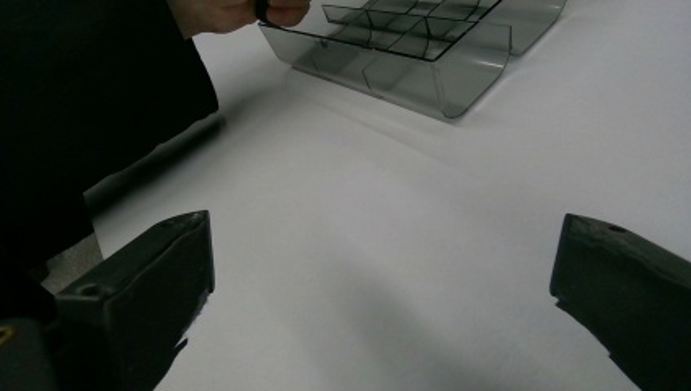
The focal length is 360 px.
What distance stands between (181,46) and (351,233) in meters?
0.19

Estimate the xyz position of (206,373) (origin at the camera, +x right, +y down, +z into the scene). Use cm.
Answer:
(-6.4, 8.3, 16.4)

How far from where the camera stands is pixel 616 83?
0.18 metres

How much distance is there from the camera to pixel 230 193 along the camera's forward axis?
0.24m

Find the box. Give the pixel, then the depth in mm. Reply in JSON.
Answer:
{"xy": [408, 56], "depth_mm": 178}

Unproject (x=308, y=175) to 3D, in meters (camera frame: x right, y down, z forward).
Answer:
(-0.022, -0.013, 0.222)

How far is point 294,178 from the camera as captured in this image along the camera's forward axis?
22.5cm

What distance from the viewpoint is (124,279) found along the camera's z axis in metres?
0.06

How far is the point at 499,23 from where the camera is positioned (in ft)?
0.60

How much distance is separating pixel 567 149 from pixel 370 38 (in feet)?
0.59

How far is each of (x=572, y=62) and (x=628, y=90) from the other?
0.117ft

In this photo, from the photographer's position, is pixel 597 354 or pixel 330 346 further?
pixel 330 346

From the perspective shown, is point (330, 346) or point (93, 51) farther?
point (93, 51)

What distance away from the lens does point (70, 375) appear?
5.5 cm

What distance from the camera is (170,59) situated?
25.3 centimetres

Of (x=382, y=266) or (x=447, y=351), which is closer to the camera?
(x=447, y=351)

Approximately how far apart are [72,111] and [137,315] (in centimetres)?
23.2

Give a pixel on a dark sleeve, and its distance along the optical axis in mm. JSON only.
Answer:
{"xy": [88, 123], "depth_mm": 237}

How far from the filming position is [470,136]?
0.630ft
